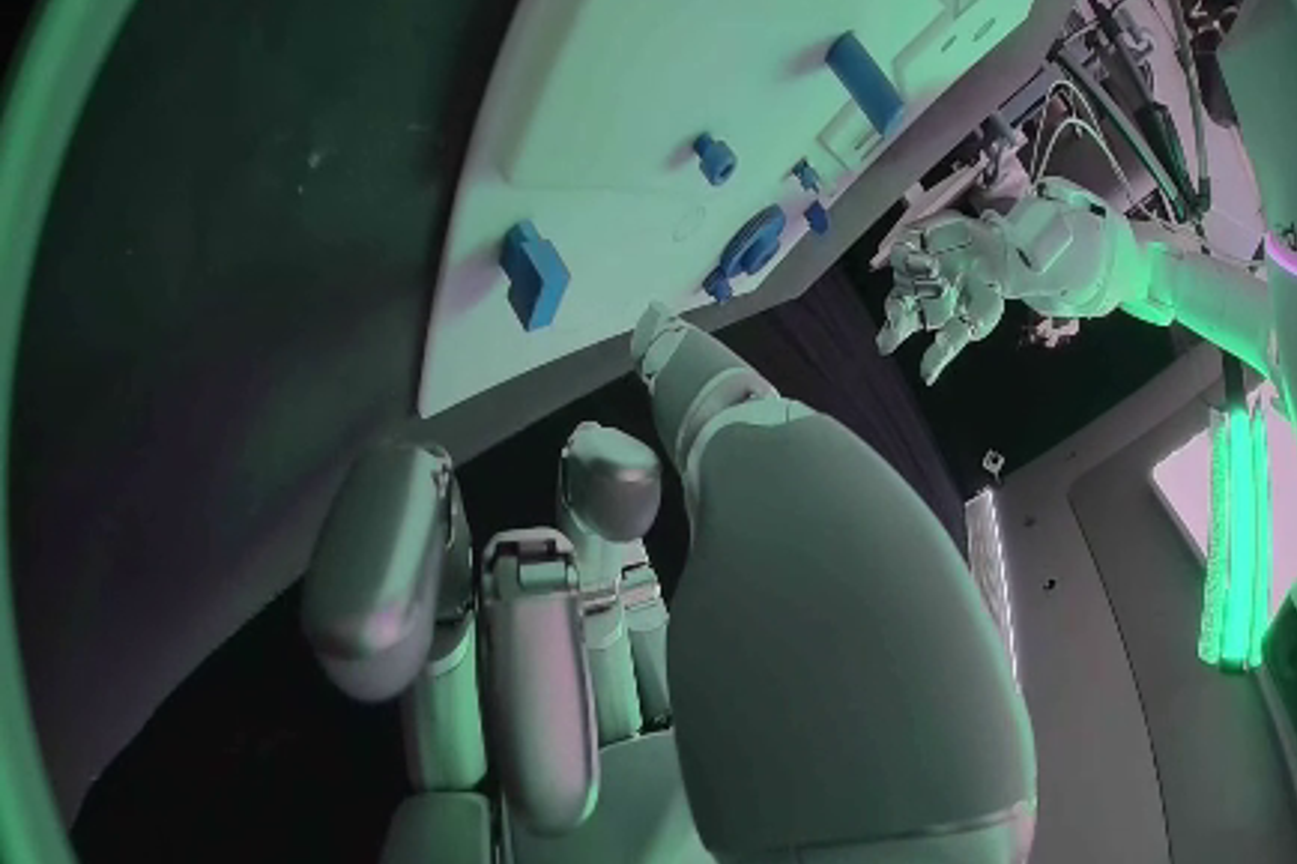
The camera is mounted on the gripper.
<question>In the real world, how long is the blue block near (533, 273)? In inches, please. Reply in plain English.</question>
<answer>In real life, the blue block near (533, 273) is about 1.1 in long.</answer>
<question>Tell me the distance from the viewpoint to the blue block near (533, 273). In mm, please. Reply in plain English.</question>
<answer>Measured from the camera, the blue block near (533, 273) is 118 mm away.</answer>
